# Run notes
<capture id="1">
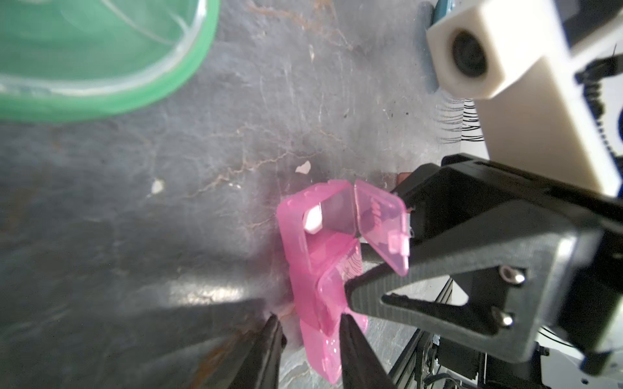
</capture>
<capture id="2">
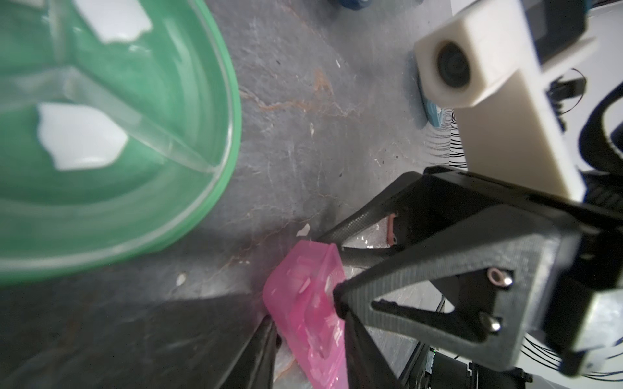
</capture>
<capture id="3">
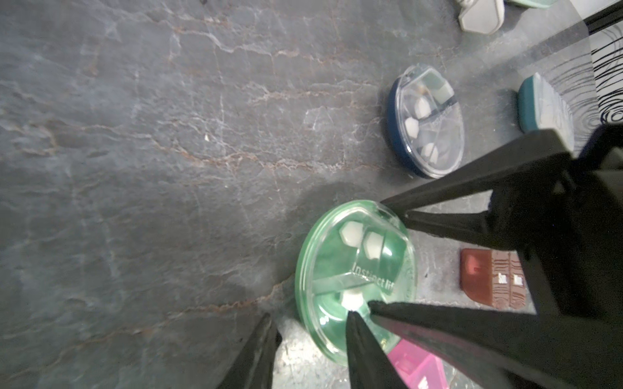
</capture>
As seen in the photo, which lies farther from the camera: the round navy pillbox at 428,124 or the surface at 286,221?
That would be the round navy pillbox at 428,124.
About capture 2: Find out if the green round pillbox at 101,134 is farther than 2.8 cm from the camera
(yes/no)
yes
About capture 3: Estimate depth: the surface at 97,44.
It's about 8.3 cm away.
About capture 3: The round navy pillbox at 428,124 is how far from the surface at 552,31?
It comes to 42.6 cm.
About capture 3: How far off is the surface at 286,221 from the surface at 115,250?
They're about 6.8 cm apart.
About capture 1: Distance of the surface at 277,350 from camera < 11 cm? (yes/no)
yes
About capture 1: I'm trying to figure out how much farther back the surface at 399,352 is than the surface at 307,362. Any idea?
14.7 cm farther.
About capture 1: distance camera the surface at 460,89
Its depth is about 9.1 cm.
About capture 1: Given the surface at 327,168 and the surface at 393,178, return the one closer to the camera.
That's the surface at 327,168.
